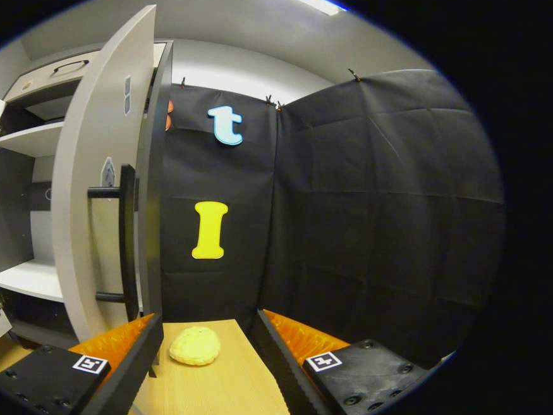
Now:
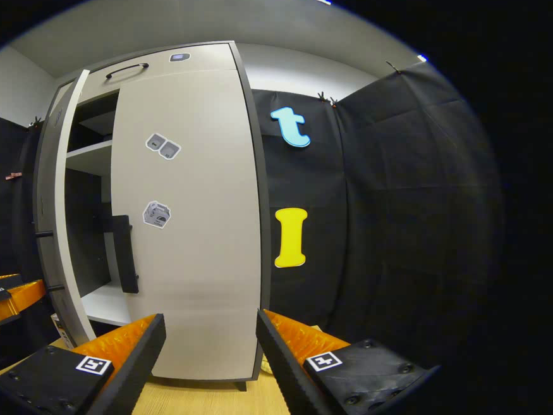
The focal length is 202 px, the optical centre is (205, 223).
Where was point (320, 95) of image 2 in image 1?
[267, 98]
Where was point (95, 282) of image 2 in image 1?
[18, 258]
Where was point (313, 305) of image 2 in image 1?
[233, 299]
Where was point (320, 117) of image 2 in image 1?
[260, 119]
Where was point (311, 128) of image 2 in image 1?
[247, 128]
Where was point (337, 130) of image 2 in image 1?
[275, 132]
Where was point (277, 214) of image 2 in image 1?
[197, 206]
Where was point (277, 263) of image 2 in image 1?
[195, 254]
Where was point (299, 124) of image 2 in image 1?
[235, 123]
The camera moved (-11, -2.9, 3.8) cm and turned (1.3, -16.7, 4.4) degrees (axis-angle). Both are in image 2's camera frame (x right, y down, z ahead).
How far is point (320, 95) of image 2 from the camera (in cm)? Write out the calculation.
Same point in image 1: (267, 98)
Lens distortion: too large to triangulate
Estimated depth: about 92.8 cm
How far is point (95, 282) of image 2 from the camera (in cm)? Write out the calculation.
Same point in image 1: (18, 258)
Lens distortion: too large to triangulate
Estimated depth: about 59.8 cm
